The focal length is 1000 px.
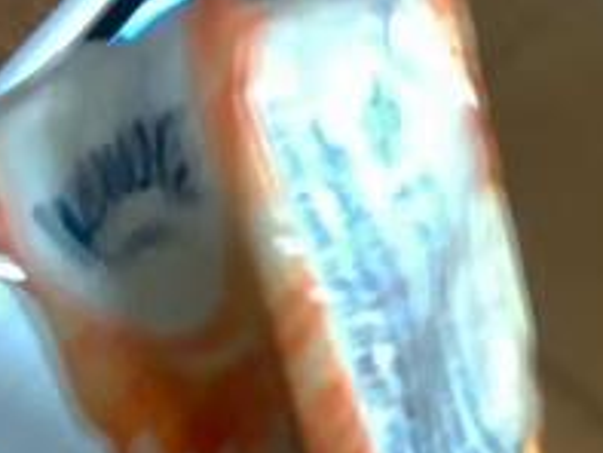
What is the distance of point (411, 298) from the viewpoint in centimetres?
8.2

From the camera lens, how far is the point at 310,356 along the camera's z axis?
0.245 ft

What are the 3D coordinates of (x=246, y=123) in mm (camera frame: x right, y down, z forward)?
(-4, -7, 73)

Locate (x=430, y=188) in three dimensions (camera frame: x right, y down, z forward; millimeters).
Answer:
(11, -3, 85)

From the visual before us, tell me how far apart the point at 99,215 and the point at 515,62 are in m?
0.24

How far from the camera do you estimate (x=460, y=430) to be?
0.08 meters

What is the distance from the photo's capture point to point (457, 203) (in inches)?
3.47

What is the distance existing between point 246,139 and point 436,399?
2.7 centimetres

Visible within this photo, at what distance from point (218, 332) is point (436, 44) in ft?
0.10

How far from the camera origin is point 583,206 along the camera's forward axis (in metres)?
0.33

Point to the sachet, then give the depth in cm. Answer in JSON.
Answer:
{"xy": [313, 221], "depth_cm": 7.6}

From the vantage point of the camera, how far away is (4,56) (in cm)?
32.1

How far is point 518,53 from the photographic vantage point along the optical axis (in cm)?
30.6

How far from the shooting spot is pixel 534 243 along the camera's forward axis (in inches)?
14.00
